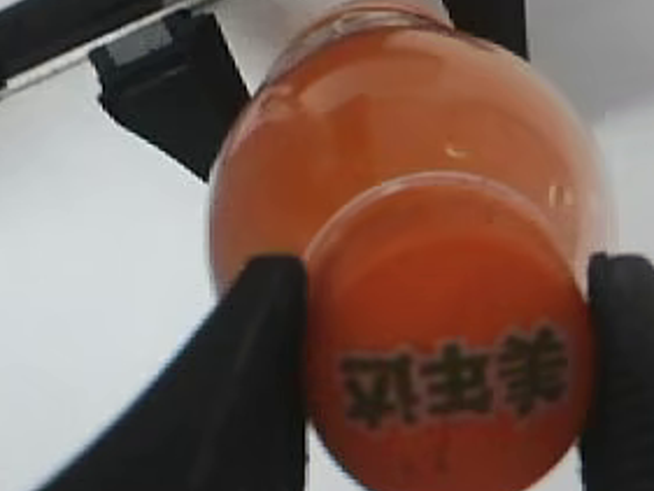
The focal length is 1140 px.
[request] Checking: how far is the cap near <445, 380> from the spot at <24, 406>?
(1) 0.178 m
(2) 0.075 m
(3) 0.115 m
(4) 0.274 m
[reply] 4
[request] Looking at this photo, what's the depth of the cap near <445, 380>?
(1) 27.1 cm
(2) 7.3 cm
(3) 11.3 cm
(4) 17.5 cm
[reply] 3
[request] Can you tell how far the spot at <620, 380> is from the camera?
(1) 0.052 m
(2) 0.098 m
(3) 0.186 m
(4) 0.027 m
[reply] 2
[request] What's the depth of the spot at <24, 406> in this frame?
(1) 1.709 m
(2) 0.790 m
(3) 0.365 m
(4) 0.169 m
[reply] 3
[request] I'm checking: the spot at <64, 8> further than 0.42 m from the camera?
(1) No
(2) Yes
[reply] 1
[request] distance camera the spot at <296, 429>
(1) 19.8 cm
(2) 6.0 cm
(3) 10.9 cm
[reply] 3
